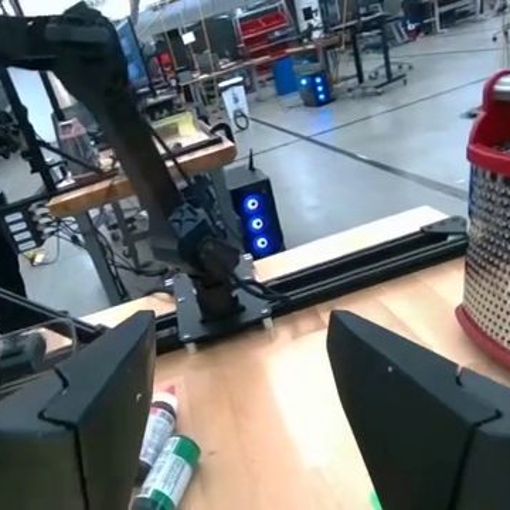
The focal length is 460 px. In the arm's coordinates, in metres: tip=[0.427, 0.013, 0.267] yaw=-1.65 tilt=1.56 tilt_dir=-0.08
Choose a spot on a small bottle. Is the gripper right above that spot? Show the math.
Small bottle: pixel (160, 420)
Spot straight below the gripper: below the picture
Gap right in the picture ≈ -0.134 m
Gap up in the picture ≈ 0.279 m
Picture right, in the arm's axes = (cos(yaw), sin(yaw)) = (cos(-1.65), sin(-1.65)) = (-0.079, -0.997)
Picture up, in the arm's axes = (-sin(yaw), cos(yaw)) = (0.997, -0.079)
Move = gap right × picture right + gap up × picture up = -0.134 × (-0.079, -0.997) + 0.279 × (0.997, -0.079) = (0.289, 0.112) m
Goal = tip + move = (0.427, 0.013) + (0.289, 0.112) = (0.716, 0.125) m
Distance to move = √(0.289² + 0.112²) = 0.310 m
Lined up (within 0.02 m)? 0.310 ≥ 0.02, so no
